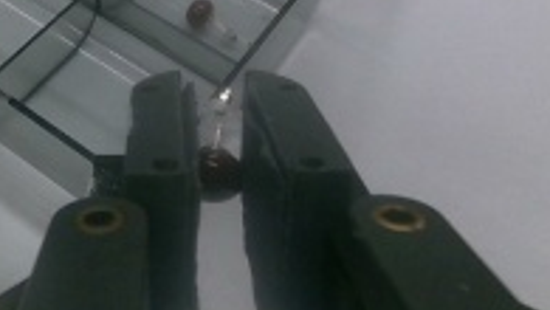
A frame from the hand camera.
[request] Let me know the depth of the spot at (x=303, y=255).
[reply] 8.0 centimeters
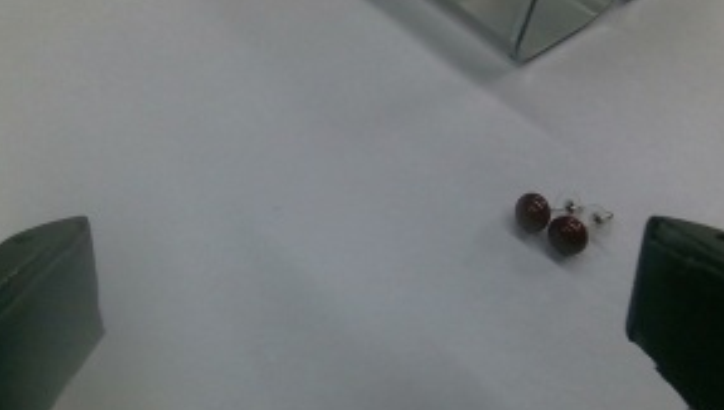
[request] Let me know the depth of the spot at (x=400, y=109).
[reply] 19.4 centimeters
